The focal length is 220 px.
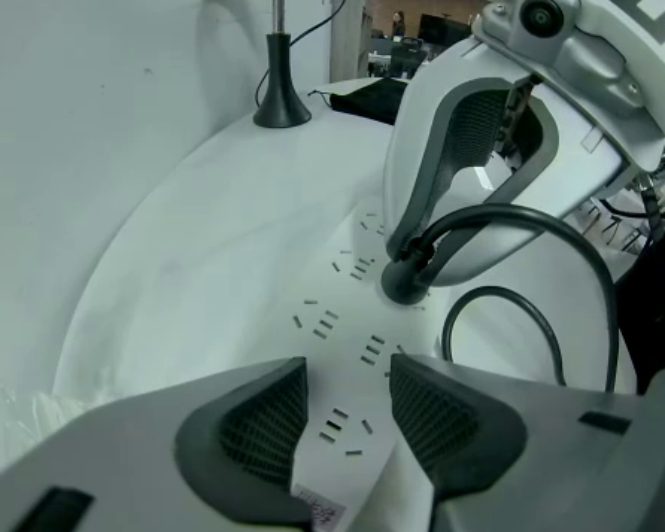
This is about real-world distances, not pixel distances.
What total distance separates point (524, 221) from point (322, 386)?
0.367ft

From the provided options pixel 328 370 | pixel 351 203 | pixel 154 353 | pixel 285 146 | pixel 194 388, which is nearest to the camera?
pixel 194 388

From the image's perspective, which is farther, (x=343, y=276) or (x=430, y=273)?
(x=343, y=276)

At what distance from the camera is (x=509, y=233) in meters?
0.069

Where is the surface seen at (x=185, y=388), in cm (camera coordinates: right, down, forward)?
(-5.8, 4.9, 7.6)

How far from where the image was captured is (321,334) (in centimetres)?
11.8

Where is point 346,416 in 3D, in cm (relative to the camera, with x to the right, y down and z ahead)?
(0.6, 7.2, 9.7)

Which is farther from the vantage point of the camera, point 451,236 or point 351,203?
point 351,203

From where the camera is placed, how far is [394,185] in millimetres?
87

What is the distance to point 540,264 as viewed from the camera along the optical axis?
0.183 m

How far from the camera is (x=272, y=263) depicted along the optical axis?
175 mm

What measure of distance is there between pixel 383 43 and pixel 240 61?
10.271ft

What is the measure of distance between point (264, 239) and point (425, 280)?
14.0 centimetres

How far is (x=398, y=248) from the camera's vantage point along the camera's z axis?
0.091 m

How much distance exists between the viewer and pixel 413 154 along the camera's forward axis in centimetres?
8.3

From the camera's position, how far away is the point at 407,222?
0.085m

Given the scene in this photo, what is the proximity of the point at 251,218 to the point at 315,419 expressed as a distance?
0.559 ft

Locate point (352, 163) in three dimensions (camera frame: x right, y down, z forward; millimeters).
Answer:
(24, -126, 257)

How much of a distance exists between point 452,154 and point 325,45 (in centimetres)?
105.3

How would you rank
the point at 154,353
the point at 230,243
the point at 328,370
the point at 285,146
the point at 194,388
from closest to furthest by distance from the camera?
the point at 194,388
the point at 328,370
the point at 154,353
the point at 230,243
the point at 285,146

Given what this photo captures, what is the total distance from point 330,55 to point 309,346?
1209 millimetres

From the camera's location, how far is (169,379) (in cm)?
12.4
